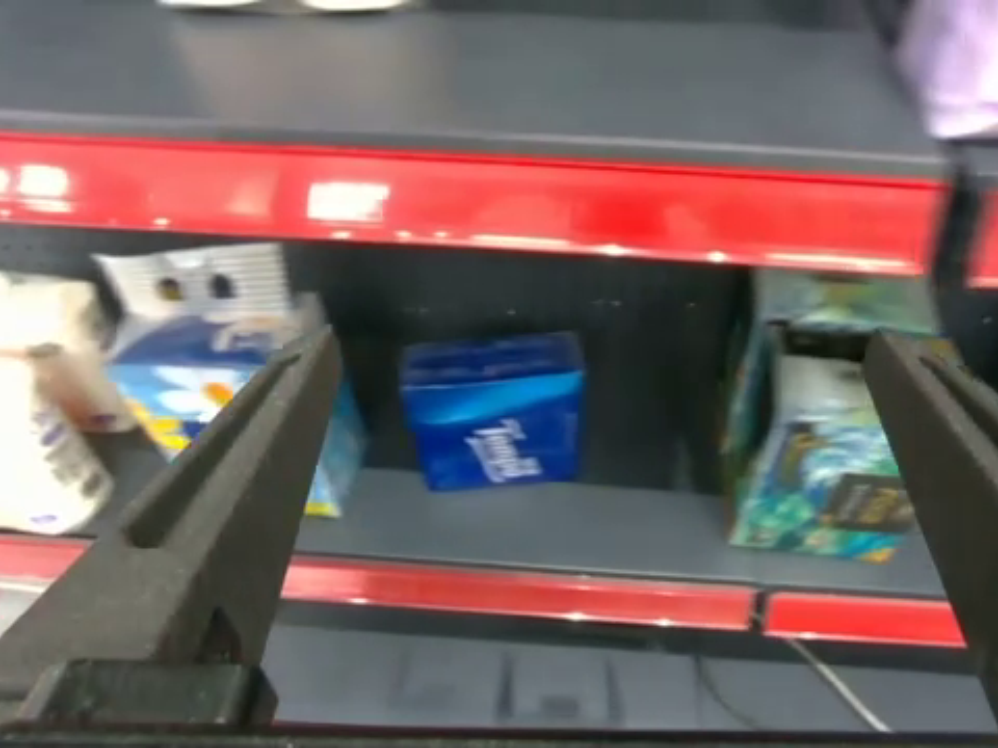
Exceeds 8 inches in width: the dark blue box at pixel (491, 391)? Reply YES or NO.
NO
